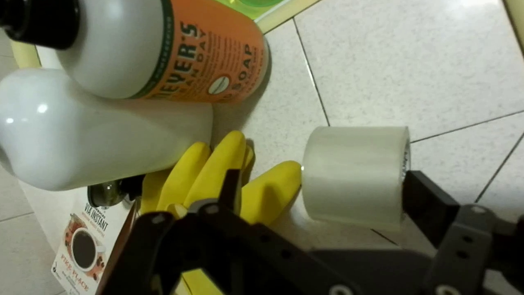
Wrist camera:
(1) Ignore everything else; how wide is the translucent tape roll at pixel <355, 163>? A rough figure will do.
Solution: about 0.05 meters
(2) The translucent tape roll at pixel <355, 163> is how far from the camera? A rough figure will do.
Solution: about 0.15 meters
